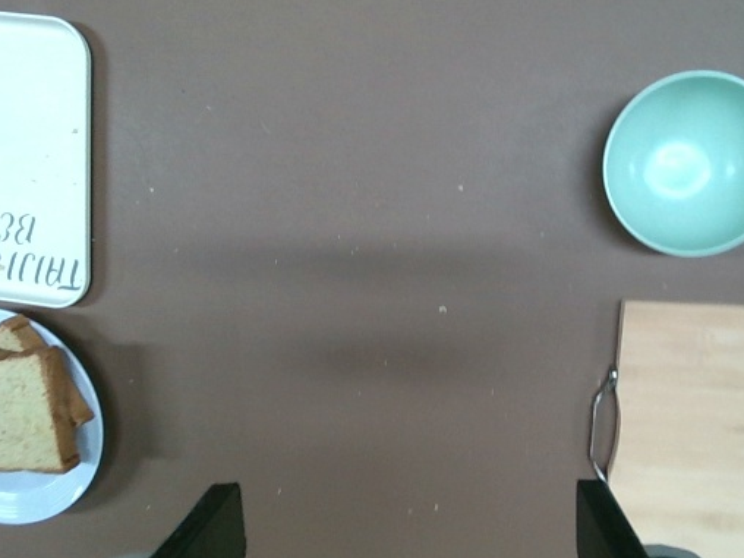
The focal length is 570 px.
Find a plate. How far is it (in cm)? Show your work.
Position in the image: (32, 57)
Endpoints: (33, 15), (33, 303)
Size in pixels = 303 - 15 = 288 px
Physical size ≈ 26.6 cm
Depth = focal length × physical size / size in pixels = 570 × 26.6 / 288 = 52.6 cm
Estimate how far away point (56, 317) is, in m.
0.554
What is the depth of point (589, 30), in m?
0.455
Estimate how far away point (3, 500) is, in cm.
56.4
